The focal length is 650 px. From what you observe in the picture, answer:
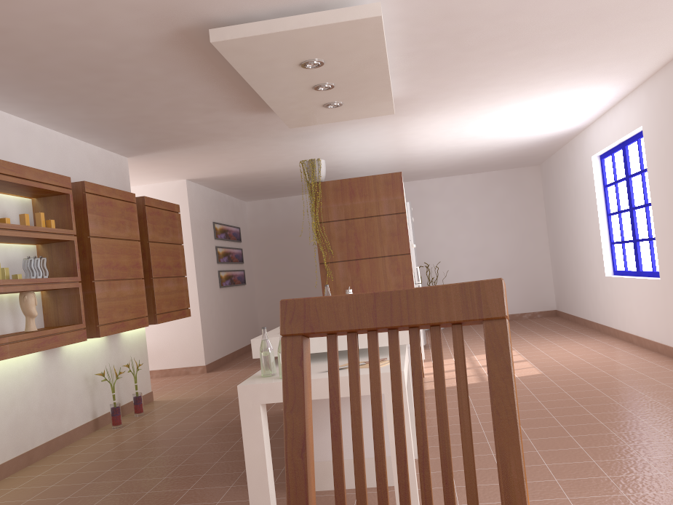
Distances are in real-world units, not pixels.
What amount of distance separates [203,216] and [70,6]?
5.79 m

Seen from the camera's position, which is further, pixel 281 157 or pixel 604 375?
pixel 281 157

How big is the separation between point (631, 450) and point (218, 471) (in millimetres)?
2296

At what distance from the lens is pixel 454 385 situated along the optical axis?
566 cm

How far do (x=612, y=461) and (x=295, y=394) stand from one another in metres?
2.84

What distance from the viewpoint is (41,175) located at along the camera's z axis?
435cm

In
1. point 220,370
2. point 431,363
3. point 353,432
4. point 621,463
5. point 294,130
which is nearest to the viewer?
point 353,432

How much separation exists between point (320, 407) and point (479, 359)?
401 centimetres

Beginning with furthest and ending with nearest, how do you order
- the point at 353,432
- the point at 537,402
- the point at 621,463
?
the point at 537,402 > the point at 621,463 > the point at 353,432

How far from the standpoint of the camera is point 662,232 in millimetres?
5788

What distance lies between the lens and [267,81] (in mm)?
4151

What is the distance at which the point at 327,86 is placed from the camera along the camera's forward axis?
4.42 meters

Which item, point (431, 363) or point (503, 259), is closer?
point (431, 363)

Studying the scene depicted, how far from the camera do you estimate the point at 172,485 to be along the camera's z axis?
3617 mm

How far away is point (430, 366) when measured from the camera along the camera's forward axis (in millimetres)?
6835

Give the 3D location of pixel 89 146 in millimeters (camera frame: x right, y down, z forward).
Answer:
(-2232, -958, 5843)

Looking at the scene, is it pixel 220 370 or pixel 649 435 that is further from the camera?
pixel 220 370

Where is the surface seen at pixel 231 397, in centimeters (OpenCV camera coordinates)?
(-102, 141, 624)

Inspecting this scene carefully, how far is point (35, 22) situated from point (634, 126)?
5.27 m

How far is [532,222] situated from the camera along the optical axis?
10690 millimetres

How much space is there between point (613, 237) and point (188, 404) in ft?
17.1

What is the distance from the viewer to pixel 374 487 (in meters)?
3.23

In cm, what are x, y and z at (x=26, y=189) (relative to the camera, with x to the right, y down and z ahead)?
(-207, -42, 431)
